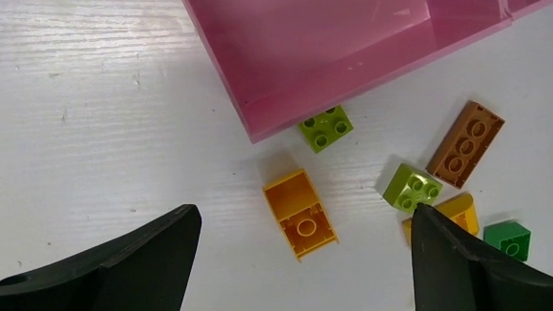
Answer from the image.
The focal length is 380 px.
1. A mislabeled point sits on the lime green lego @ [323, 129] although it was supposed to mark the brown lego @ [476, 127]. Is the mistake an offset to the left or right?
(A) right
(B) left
(B) left
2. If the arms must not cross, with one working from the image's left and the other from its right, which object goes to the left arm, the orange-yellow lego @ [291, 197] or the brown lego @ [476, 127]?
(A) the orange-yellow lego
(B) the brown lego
(A) the orange-yellow lego
